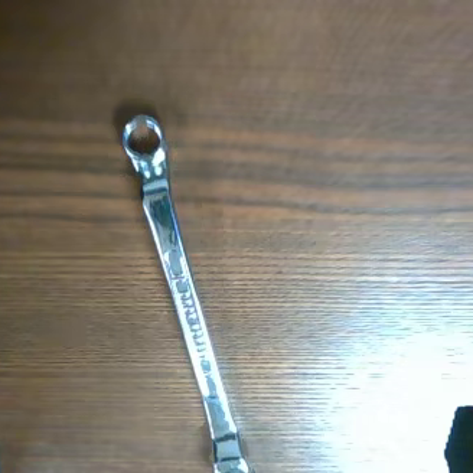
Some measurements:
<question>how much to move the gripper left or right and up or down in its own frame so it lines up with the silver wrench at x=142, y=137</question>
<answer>Left by 2.9 cm, up by 4.0 cm.</answer>
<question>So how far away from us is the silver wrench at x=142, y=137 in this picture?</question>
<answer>17.2 cm.</answer>
